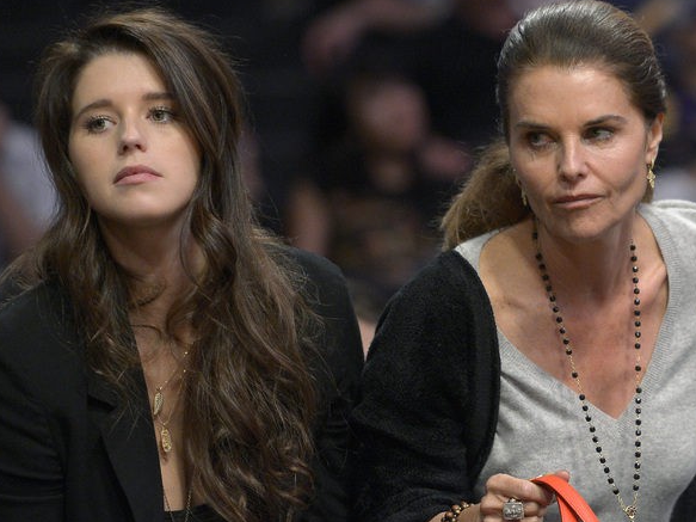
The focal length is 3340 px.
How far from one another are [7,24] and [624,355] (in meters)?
9.11

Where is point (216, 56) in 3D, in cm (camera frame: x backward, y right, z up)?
(-482, -19, 29)

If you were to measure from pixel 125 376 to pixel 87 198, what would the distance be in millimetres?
292

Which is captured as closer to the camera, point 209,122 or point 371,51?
point 209,122

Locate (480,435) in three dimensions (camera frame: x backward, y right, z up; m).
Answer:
(-4.53, 0.18, -0.24)

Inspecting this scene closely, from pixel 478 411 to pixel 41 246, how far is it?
28.9 inches

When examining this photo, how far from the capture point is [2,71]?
531 inches

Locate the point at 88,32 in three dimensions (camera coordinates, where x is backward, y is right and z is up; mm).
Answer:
(-4791, -371, 326)

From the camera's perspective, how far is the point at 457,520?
4.27 m

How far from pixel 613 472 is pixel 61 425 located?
758mm

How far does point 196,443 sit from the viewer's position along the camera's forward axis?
4674 millimetres

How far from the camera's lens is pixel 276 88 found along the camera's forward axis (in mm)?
13731

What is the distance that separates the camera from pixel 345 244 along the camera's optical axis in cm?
1113

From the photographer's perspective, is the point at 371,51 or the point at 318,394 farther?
the point at 371,51

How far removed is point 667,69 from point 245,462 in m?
8.29

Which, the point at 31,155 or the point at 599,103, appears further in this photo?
the point at 31,155

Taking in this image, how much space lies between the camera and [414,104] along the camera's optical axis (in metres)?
11.6

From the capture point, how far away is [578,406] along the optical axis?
181 inches

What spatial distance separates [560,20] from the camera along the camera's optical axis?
455 centimetres

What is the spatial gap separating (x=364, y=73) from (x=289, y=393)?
7013mm

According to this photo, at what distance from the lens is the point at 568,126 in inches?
176
